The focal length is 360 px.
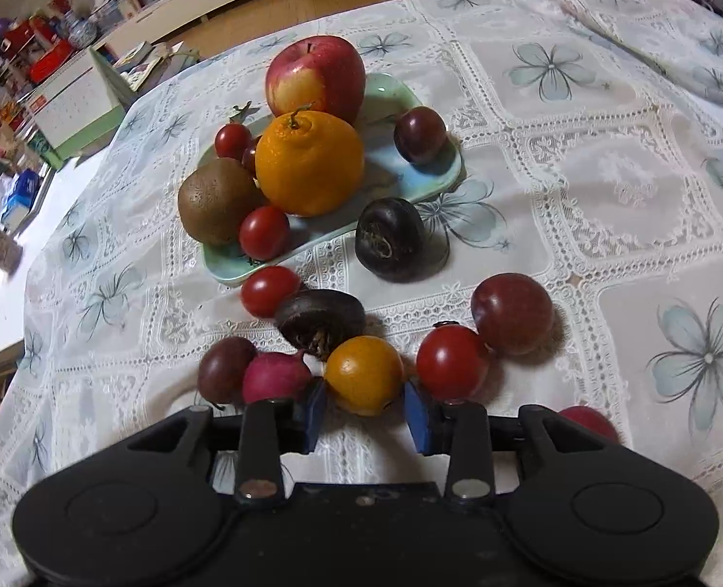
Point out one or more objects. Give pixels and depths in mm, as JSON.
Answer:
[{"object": "small orange tomato", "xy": [364, 373], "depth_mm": 131}, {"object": "tablecloth", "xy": [600, 183], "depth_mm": 182}]

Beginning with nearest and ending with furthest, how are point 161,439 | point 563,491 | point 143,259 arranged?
1. point 563,491
2. point 161,439
3. point 143,259

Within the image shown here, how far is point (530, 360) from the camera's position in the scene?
0.159 m

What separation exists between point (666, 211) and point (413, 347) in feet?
0.615

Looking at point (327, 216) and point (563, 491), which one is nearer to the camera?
point (563, 491)

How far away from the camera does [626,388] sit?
136mm

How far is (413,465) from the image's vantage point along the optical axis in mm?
154

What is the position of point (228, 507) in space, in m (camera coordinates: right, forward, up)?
(-0.022, 0.050, -0.036)

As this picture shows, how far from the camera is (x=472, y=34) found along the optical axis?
0.273 meters

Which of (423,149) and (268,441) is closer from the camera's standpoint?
(268,441)

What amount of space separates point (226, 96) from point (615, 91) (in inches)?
15.56

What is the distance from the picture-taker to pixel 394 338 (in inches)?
7.31

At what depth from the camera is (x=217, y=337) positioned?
0.663 feet

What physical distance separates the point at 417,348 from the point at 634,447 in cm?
12.4

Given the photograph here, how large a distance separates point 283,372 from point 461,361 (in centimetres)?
7.9

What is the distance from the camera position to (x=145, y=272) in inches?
9.71

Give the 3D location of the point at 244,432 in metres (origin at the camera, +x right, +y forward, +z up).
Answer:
(-0.027, 0.076, -0.032)

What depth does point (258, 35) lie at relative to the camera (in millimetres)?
1405
